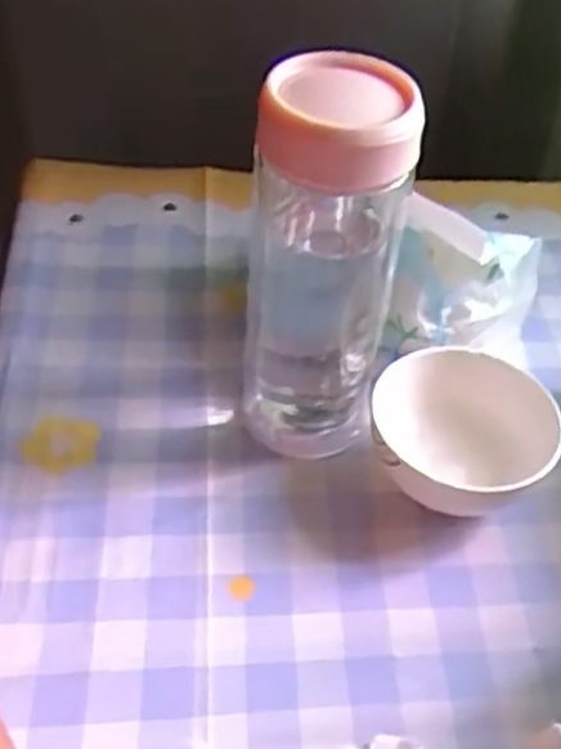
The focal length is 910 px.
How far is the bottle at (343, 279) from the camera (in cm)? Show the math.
Edge pixels: (348, 52), (302, 458)
Real size ≈ 18.5 cm
Apparent size = √((348 − 302)² + (458 − 52)²) = 409 px
Depth = focal length × real size ÷ apparent size = 910 × 18.5 ÷ 409 = 41.2 cm
